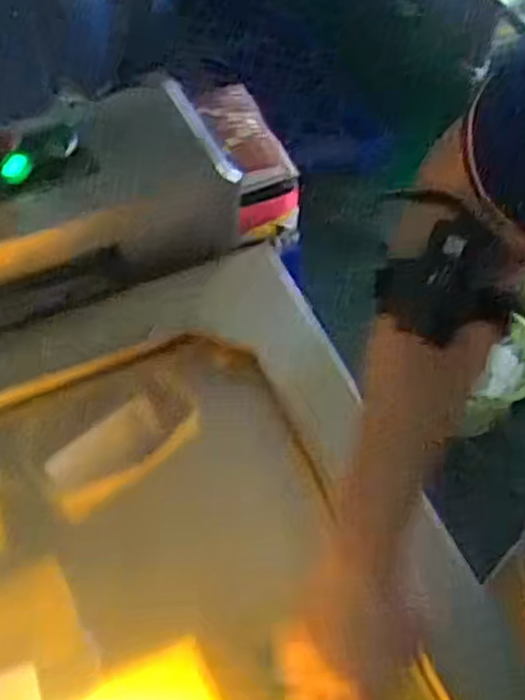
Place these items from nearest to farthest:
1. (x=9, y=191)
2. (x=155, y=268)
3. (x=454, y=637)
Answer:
(x=454, y=637) → (x=9, y=191) → (x=155, y=268)

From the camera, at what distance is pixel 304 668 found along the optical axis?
53.5 centimetres

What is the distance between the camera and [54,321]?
0.778m

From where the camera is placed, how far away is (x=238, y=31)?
6.115 feet

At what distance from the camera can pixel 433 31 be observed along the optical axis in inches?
59.33

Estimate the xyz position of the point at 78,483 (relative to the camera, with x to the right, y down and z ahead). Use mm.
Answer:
(-197, 142, 800)

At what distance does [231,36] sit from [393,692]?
1.706 m

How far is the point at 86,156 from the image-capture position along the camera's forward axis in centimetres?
73.9

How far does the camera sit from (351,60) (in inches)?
62.03

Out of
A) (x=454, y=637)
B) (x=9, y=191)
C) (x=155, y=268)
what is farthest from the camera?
(x=155, y=268)

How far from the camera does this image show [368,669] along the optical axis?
1.689ft

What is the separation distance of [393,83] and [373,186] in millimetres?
219

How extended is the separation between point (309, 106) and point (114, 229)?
1.158 m

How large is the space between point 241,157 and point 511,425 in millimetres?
1038

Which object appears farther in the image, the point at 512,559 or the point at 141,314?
the point at 141,314

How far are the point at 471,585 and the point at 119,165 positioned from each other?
504mm

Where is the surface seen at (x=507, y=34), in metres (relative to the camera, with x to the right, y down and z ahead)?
(0.469, -0.604, 1.503)

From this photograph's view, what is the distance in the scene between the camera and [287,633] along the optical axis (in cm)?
55.7

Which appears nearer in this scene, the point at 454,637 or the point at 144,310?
the point at 454,637

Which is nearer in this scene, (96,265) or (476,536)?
(476,536)

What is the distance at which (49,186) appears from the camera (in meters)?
0.726

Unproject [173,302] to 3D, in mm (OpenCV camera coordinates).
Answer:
(-94, -50, 806)

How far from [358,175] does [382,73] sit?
0.693 ft
